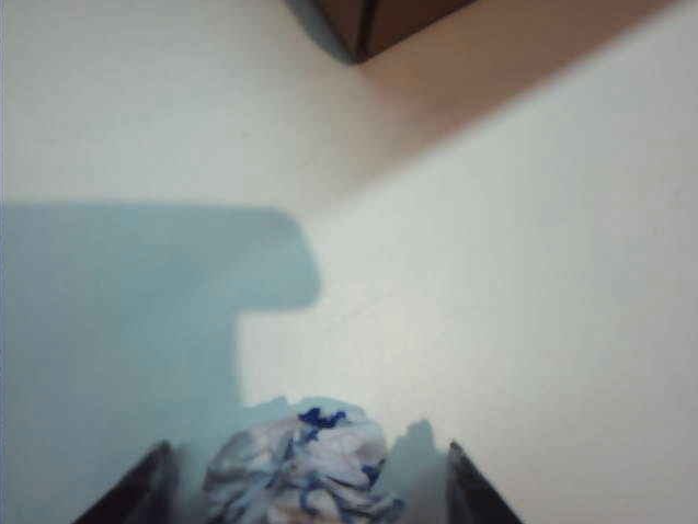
**pixel [483, 138] vs the box at [370, 18], which is further away**
pixel [483, 138]

**How far does the camera sit from pixel [544, 377]?**
123 millimeters

**How far back from the lens is pixel [496, 126]?**
130 millimeters

**Range to pixel [653, 344]?**
128 millimeters

**Camera distance of pixel [49, 157]?**
116 millimeters

**I need the actual distance from pixel [653, 344] to the box at [370, 18], not the on-screen one.**
106 millimeters

**how far away is pixel [301, 152] from the camera in this shot**
123 millimeters

**Find the depth of pixel [242, 141].**
122 millimeters

